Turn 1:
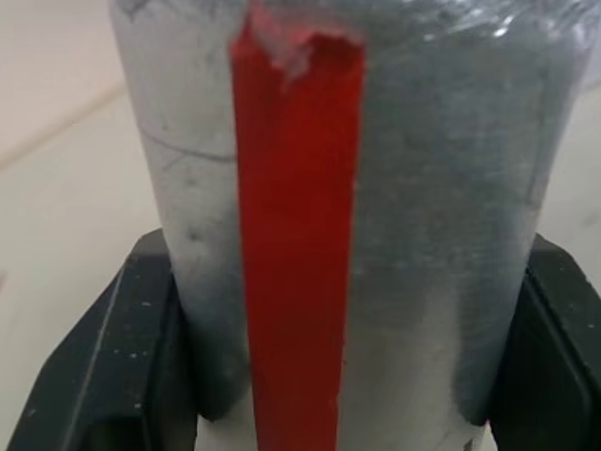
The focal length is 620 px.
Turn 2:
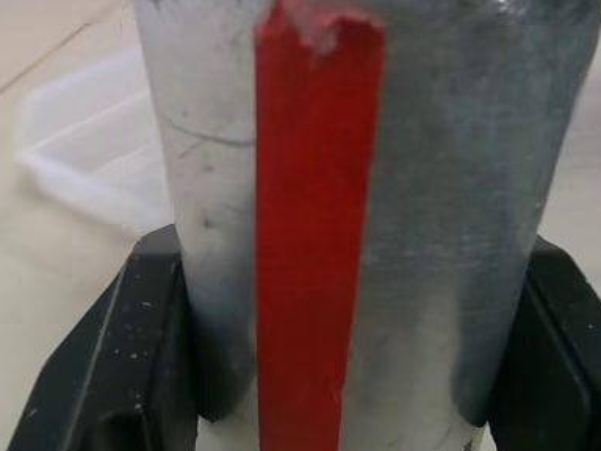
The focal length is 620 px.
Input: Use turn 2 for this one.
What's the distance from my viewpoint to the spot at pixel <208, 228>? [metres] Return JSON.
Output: {"answer_m": 0.062}
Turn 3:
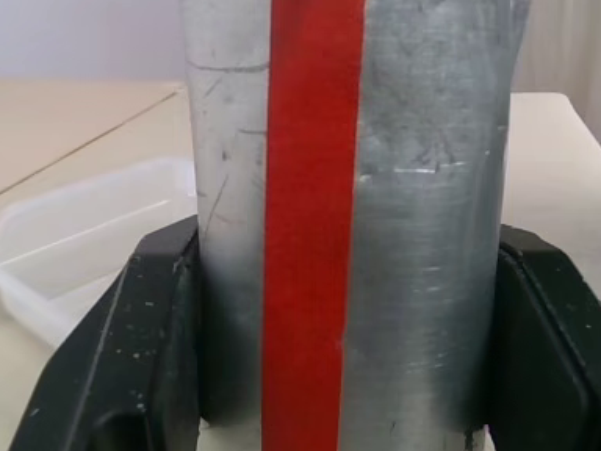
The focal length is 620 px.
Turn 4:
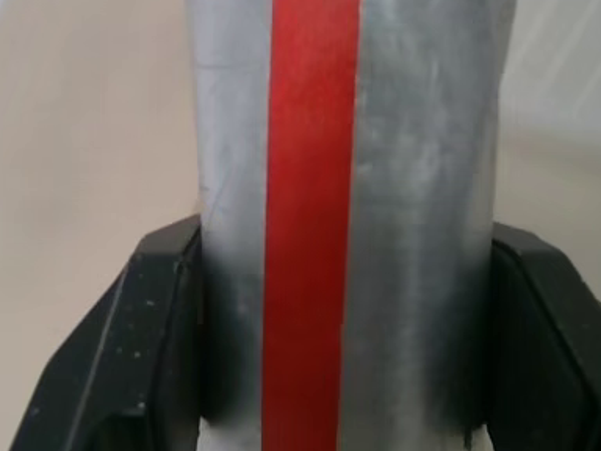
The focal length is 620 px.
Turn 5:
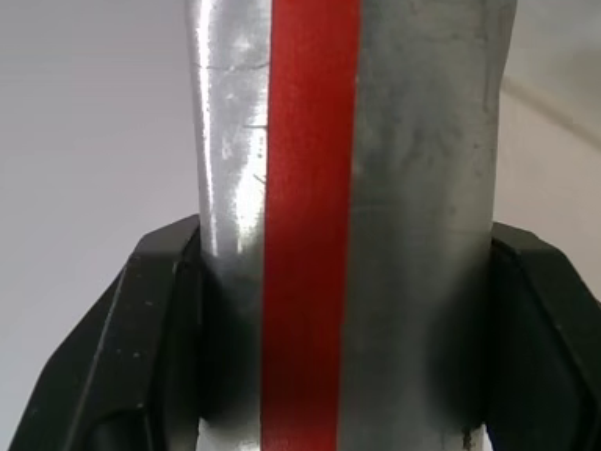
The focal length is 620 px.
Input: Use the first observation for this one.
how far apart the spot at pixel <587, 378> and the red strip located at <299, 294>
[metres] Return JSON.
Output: {"answer_m": 0.030}
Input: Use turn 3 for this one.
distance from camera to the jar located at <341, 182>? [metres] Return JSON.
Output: {"answer_m": 0.064}
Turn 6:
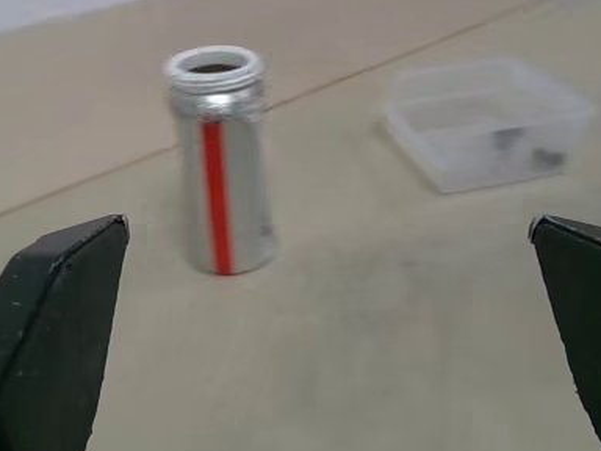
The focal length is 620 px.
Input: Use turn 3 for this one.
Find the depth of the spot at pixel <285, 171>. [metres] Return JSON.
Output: {"answer_m": 0.064}
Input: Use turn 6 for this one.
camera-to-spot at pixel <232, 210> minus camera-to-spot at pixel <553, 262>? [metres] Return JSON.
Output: {"answer_m": 0.181}
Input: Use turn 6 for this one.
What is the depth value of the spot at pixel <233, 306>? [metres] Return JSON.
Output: {"answer_m": 0.276}
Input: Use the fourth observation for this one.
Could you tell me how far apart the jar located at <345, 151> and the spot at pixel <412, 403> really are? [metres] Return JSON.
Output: {"answer_m": 0.032}
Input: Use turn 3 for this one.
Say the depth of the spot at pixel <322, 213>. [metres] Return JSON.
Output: {"answer_m": 0.065}
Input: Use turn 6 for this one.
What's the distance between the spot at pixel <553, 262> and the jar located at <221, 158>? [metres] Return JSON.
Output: {"answer_m": 0.188}
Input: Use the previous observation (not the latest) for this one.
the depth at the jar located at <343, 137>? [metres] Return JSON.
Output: {"answer_m": 0.069}
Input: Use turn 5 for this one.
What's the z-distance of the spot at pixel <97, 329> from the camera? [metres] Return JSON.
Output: {"answer_m": 0.068}
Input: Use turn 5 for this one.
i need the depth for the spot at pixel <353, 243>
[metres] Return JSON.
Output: {"answer_m": 0.071}
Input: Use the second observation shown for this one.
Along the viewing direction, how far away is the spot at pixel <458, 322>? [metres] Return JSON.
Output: {"answer_m": 0.066}
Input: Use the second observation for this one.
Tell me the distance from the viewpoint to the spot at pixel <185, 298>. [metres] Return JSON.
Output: {"answer_m": 0.074}
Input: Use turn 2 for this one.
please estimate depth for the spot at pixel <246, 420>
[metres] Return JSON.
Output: {"answer_m": 0.078}
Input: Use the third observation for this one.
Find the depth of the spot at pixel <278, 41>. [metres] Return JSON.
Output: {"answer_m": 0.062}
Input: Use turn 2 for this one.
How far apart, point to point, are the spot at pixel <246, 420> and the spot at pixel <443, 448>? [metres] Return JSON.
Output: {"answer_m": 0.025}
